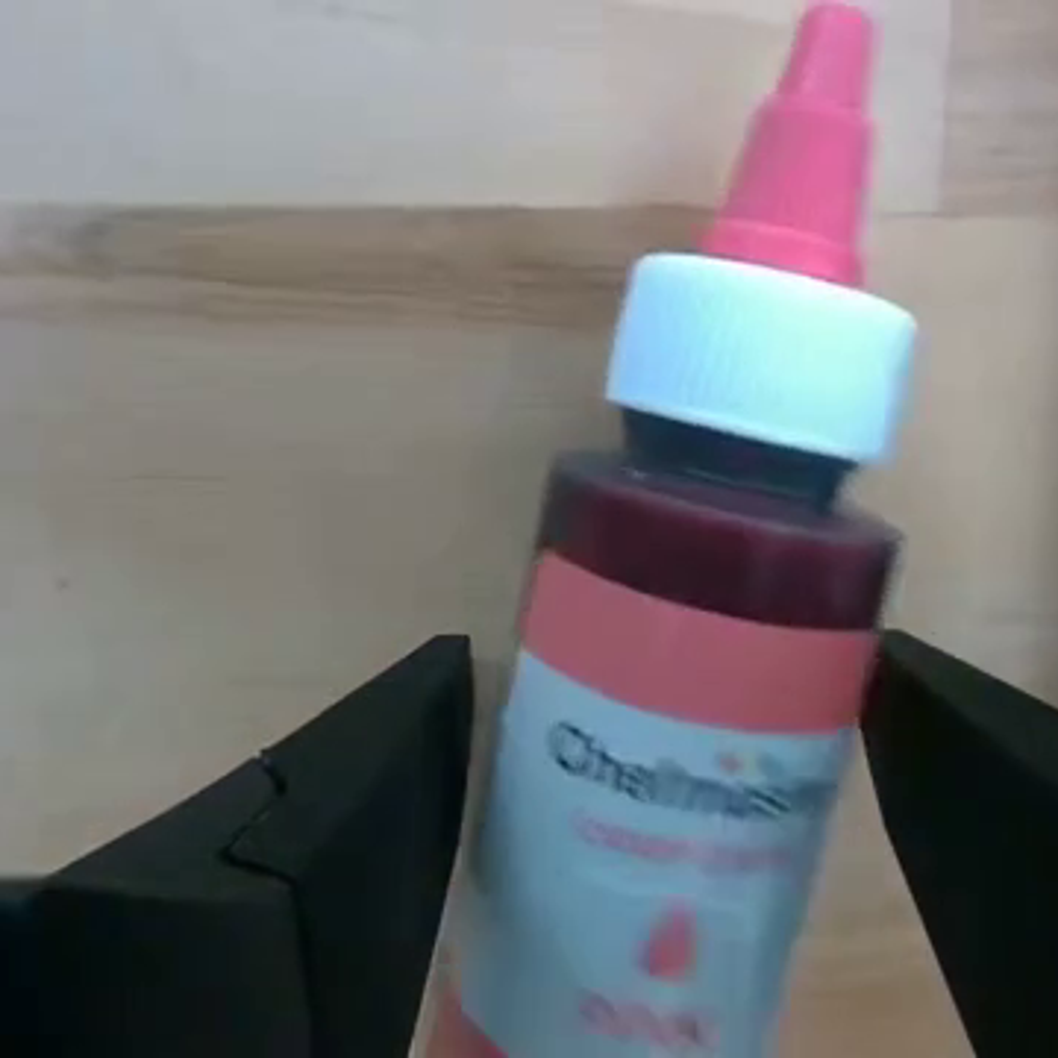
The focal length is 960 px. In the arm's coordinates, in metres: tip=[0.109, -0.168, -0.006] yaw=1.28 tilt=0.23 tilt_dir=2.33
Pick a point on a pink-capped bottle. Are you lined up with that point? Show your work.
Pink-capped bottle: pixel (697, 706)
Where the gripper would land: (691, 683)
Gap right in the image ≈ -0.005 m
Gap up in the image ≈ 0.005 m, after correcting for the viewing angle (in raw pixels, the point is below the landing spot)
Image right, in the arm's axes = (cos(yaw), sin(yaw)) = (cos(1.28), sin(1.28)) = (0.287, 0.958)
Image up, in the arm's axes = (-sin(yaw), cos(yaw)) = (-0.958, 0.287)
Move = gap right · image right + gap up · image up = -0.005 · (0.287, 0.958) + 0.005 · (-0.958, 0.287) = (-0.006, -0.003) m
Target = tip + move = (0.109, -0.168) + (-0.006, -0.003) = (0.103, -0.171) m
Distance to move = √((-0.006)² + (-0.003)²) = 0.007 m
Lined up (within 0.02 m)? 0.007 < 0.02, so yes
